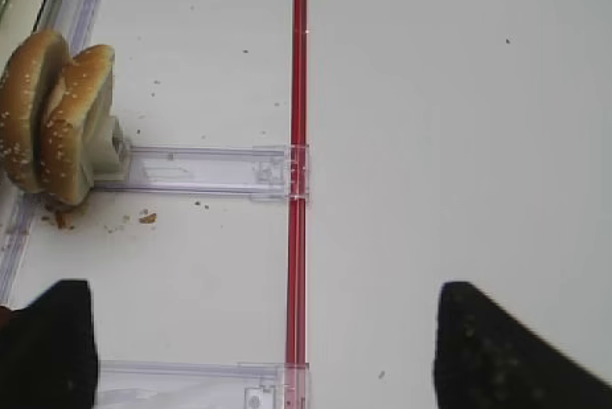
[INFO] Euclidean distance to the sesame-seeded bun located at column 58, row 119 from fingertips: 23.0 centimetres
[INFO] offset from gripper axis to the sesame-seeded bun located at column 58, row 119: left by 10.1 centimetres and down by 2.8 centimetres
